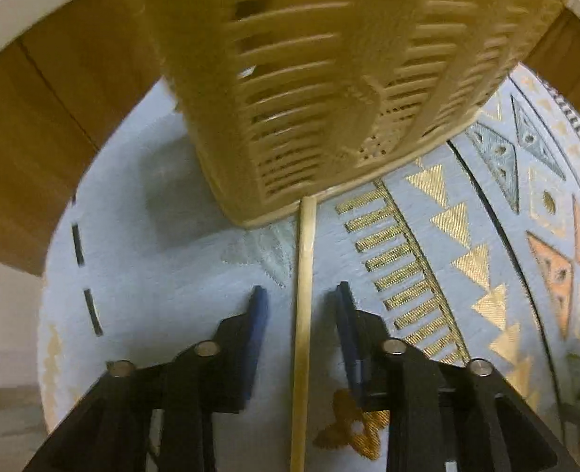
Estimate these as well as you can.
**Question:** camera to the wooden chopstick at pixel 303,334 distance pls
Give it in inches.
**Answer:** 5.0 in

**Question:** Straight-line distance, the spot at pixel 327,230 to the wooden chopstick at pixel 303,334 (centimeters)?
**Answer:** 5.1 cm

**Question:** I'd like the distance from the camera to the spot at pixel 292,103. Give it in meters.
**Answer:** 0.068 m

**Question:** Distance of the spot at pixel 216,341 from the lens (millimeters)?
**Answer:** 86 mm

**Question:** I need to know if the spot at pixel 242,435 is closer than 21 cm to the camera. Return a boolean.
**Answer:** True

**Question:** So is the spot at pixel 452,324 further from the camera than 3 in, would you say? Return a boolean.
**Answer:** True

